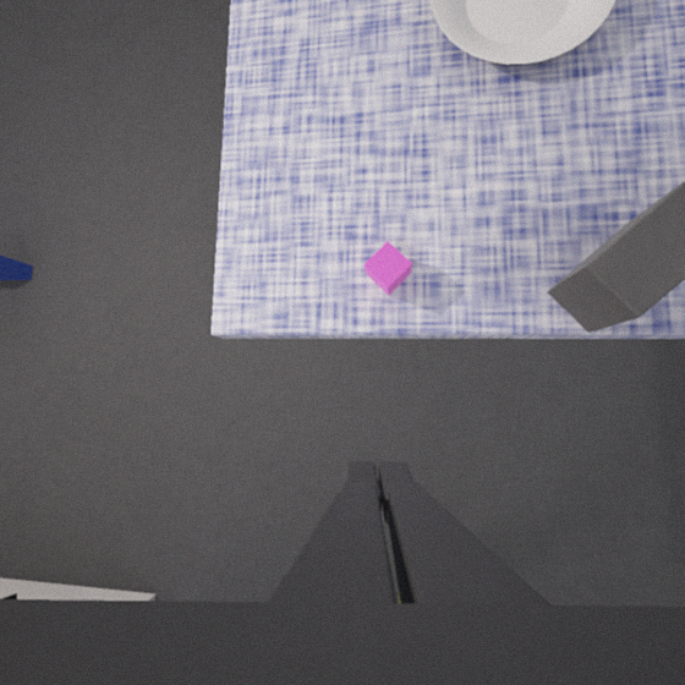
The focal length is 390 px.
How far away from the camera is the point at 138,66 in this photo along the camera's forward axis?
1298mm

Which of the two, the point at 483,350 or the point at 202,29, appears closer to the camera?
the point at 483,350

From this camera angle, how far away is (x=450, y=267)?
36.2 centimetres

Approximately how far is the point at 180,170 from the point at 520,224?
118.3 centimetres

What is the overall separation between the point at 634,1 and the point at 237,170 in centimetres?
41.0

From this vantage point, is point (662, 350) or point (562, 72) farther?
point (662, 350)

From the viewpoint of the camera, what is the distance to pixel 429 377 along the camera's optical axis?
104.3cm

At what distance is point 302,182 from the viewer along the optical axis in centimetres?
39.3

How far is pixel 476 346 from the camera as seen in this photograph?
40.77 inches

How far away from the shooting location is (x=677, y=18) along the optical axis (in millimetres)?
359

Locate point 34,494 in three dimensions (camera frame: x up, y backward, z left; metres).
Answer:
(-0.456, -1.169, 0.922)

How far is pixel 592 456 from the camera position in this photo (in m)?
0.965

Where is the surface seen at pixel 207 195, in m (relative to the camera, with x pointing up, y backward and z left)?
(0.455, -1.204, 0.417)

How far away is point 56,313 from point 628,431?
5.435 ft

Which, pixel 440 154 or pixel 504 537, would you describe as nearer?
pixel 440 154

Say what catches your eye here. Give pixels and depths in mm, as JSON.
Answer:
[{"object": "block", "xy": [629, 268], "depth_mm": 269}, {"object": "cube", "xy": [388, 268], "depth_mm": 339}]

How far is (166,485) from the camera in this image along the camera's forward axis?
43.82 inches

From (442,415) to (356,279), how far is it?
744 mm
